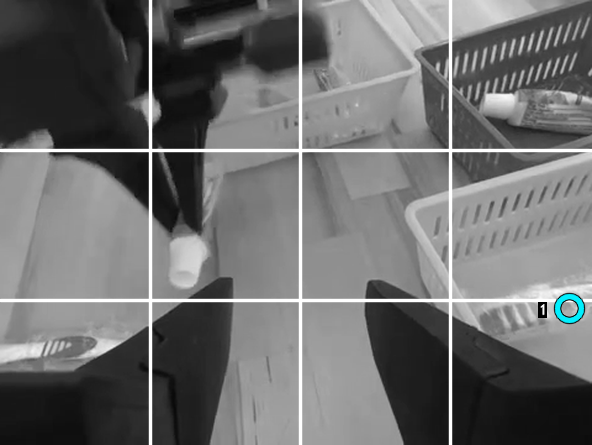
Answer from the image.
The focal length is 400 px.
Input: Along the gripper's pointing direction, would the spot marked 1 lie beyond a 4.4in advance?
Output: no
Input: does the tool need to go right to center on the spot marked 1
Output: yes
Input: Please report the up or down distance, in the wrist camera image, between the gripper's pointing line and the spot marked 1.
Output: down by 1.7in
